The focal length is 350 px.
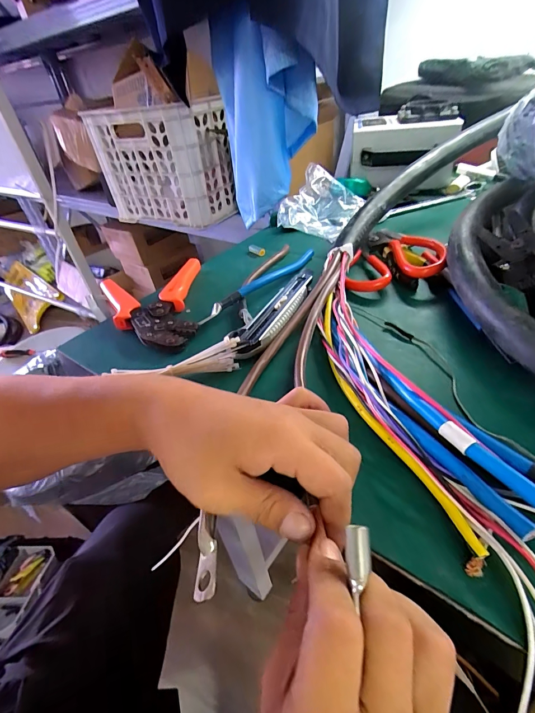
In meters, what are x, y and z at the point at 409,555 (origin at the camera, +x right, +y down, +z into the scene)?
(0.078, 0.109, 0.194)

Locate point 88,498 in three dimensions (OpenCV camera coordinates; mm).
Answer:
(-339, 269, 666)

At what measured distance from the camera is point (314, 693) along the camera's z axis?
128mm

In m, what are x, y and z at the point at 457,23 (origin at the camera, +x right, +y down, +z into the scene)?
(0.679, -1.191, 1.259)

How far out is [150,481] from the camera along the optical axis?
0.708 m

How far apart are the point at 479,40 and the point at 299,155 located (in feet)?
3.264

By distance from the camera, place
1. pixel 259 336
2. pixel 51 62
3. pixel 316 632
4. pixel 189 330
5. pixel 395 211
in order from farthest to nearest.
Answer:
pixel 51 62
pixel 395 211
pixel 189 330
pixel 259 336
pixel 316 632

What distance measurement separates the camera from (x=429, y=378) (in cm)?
29.4

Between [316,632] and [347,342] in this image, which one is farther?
[347,342]

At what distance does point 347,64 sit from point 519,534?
2.295ft

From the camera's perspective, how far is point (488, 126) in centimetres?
50.9

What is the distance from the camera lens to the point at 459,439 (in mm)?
212

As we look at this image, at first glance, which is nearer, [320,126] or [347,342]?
[347,342]

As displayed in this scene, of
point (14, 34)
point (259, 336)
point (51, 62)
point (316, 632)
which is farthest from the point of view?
point (51, 62)

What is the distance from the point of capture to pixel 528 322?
0.270 metres

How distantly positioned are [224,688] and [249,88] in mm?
1205

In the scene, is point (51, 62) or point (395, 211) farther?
point (51, 62)

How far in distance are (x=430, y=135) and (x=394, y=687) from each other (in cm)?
71.3

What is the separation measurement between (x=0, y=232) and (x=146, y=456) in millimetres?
2362

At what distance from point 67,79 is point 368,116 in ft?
5.874

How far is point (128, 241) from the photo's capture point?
1436 mm

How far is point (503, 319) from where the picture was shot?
0.281 m

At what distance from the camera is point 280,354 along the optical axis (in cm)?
33.3
